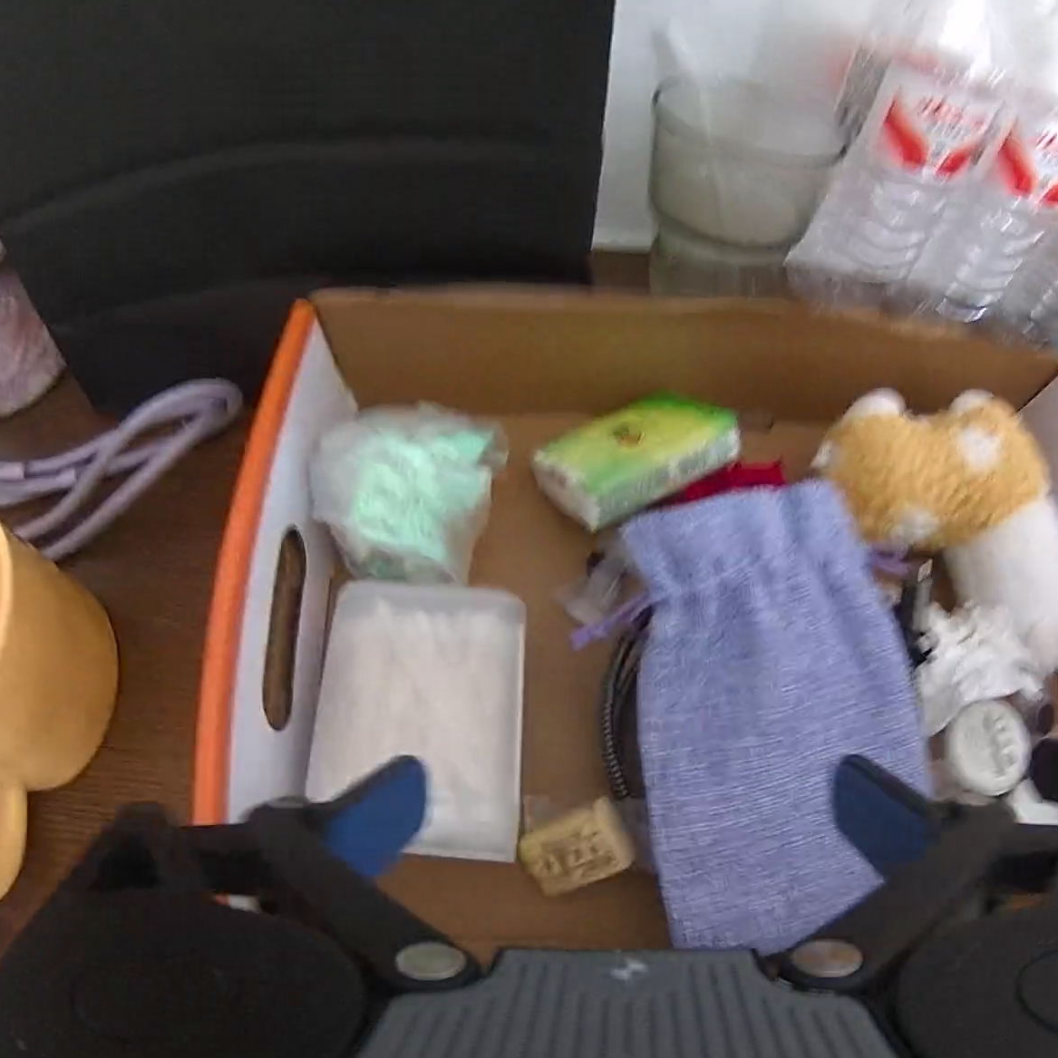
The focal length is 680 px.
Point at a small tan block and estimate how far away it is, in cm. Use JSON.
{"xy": [575, 846], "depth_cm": 20.2}
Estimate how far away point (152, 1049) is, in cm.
3.8
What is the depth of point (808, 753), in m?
0.200
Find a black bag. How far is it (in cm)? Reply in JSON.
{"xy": [273, 127], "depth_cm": 15.8}
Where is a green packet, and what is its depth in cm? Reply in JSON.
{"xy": [636, 456], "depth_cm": 23.7}
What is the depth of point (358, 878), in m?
0.073
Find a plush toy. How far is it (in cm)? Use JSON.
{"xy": [953, 498], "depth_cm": 24.0}
